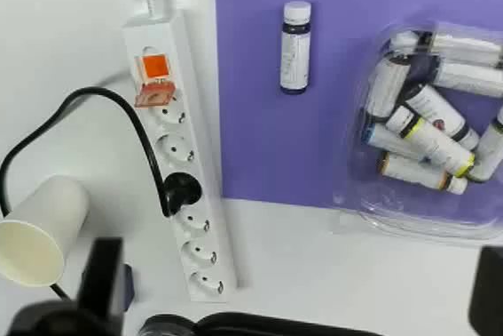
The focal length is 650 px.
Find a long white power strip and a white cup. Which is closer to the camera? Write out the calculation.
Long white power strip: pixel (159, 48), depth ~ 58.1 cm
White cup: pixel (32, 237), depth ~ 70.1 cm
Compare the depths: 58.1 < 70.1
Closer: long white power strip
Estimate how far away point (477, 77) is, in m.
0.532
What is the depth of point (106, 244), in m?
0.148
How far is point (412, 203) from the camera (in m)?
0.642
